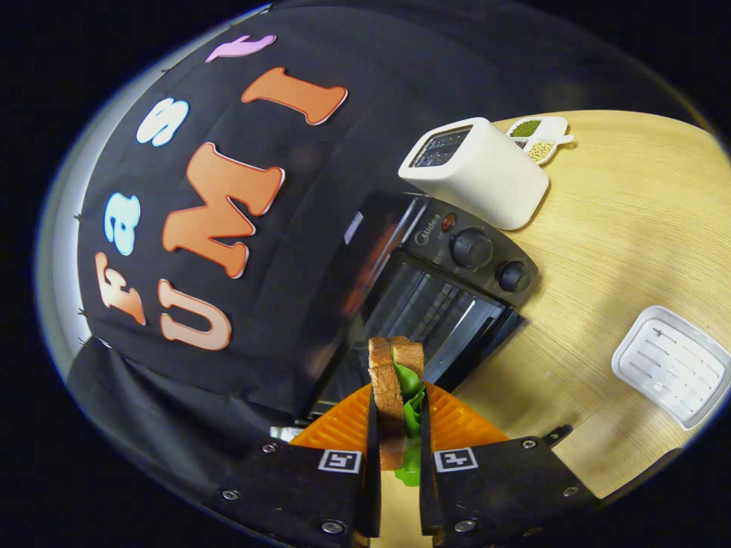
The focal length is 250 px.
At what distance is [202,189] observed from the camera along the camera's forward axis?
0.51 meters

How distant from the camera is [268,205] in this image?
564mm

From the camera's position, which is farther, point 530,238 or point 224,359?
point 224,359

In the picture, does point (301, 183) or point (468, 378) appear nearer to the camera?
point (468, 378)

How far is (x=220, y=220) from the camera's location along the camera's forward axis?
0.55m

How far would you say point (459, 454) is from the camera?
5.7 centimetres

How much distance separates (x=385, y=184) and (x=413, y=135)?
6.74 inches

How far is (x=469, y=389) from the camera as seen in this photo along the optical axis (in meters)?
0.27

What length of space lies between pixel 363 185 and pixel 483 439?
609mm

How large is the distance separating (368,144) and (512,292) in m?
0.52

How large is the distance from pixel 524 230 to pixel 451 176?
14.6 cm

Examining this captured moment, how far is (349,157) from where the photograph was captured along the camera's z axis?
545 millimetres

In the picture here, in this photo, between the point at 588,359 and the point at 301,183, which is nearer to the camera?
the point at 588,359

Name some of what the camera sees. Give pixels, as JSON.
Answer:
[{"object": "open toaster oven", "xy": [434, 305]}, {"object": "sandwich", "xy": [397, 396]}]

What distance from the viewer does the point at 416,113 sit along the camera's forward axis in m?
0.51

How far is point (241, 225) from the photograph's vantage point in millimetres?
569

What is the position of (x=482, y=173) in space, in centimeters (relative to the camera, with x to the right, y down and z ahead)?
(12.9, -13.4, 24.1)

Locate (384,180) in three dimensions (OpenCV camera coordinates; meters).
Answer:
(0.043, -0.267, 0.581)
